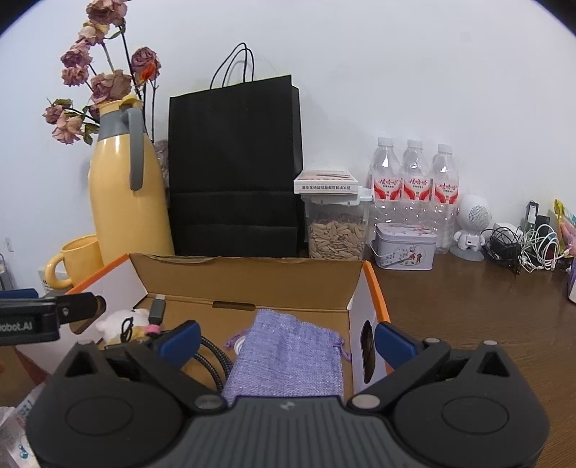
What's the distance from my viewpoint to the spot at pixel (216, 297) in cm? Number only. 34.2
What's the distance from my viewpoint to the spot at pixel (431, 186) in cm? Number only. 45.5
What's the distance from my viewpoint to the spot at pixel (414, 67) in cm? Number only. 39.9
